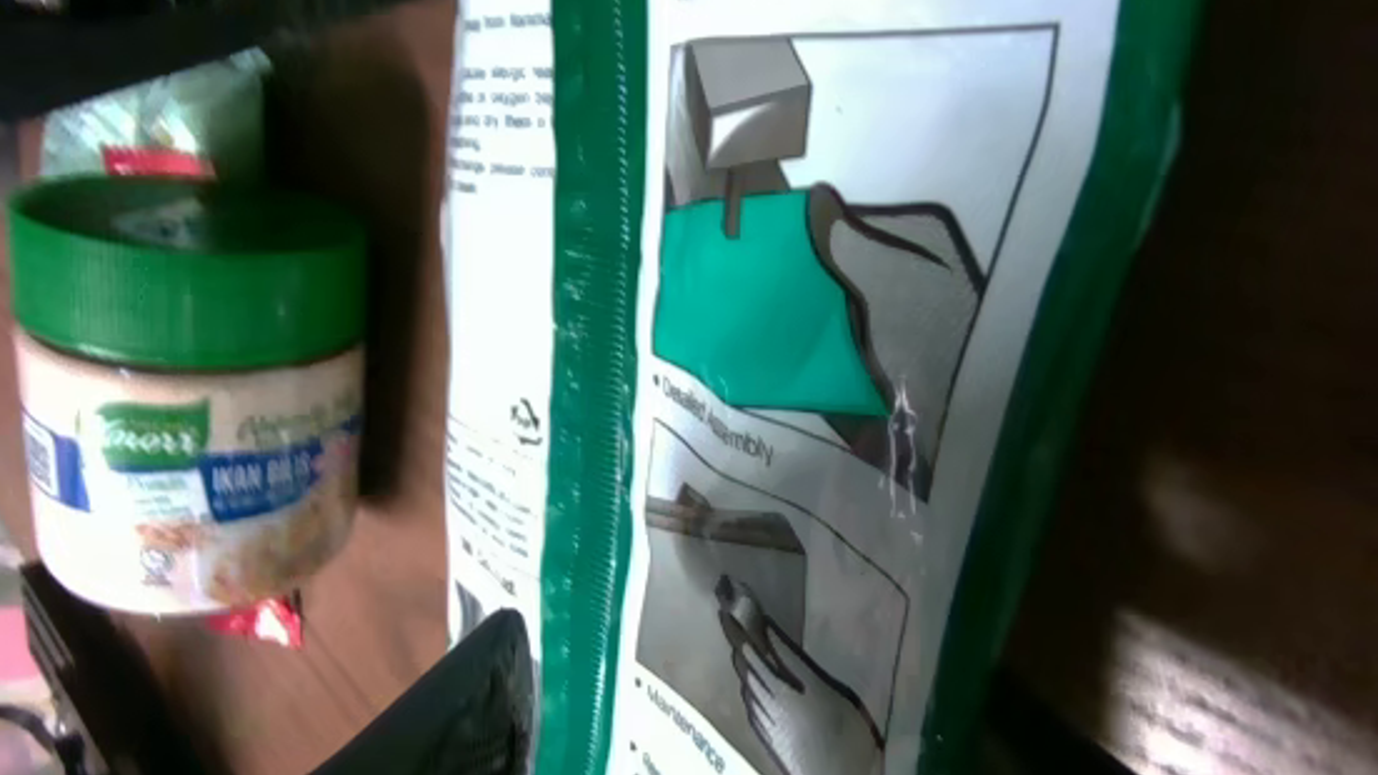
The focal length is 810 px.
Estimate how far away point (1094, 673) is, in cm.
10.1
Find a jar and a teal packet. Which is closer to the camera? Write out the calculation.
Jar: at (191, 281), depth ~ 15.3 cm
Teal packet: at (836, 126), depth ~ 8.9 cm
Comparison: 8.9 < 15.3
Answer: teal packet
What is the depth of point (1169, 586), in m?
0.094
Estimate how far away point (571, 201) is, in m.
0.130
